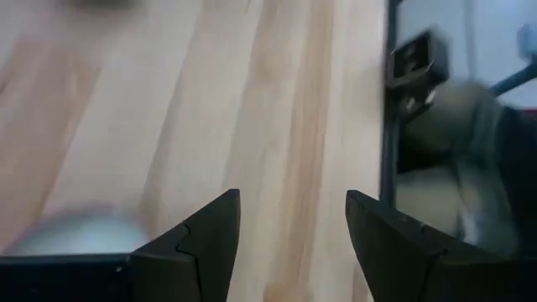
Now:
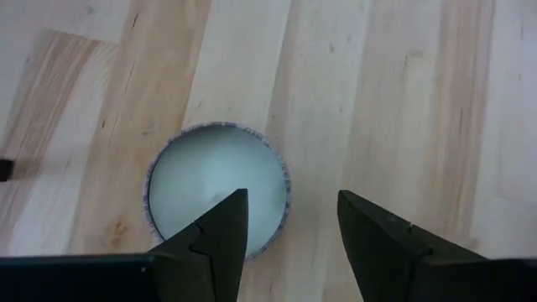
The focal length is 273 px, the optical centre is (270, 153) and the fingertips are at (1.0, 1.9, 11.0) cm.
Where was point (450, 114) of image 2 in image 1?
[295, 193]
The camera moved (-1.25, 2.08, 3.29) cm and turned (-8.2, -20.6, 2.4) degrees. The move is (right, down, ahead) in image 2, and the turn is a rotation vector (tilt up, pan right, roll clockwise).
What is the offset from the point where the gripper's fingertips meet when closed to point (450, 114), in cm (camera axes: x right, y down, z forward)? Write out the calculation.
Same point in image 1: (295, 193)
Lens distortion: small
Corrected for the turn = (295, 193) rotated by (8.2, 20.6, -2.4) degrees = (402, 152)
Disparity in x = 402 − 450 = -48 px
Pixels from centre = 402 − 270 = 132 px
Depth = (focal length × move right − pixels from centre × move ahead) ÷ disparity = (273 × (-1.25) − 132 × 3.29) ÷ (-48) = (-341.25 − 434.28) ÷ (-48) = -775.53 ÷ (-48) = 16.2 cm
Right of the camera = (x − centre x) × depth ÷ focal length = (450 − 270) × 16.2 ÷ 273 = 10.7 cm
Down from the camera = (y − centre y) × depth ÷ focal length = (114 − 153) × 16.2 ÷ 273 = -2.3 cm
Offset = (right, down, depth) − fingertips = (10.7, -2.3, 16.2) − (1.0, 1.9, 11.0) = (9.7, -4.2, 5.2) cm
Between the fingers? no
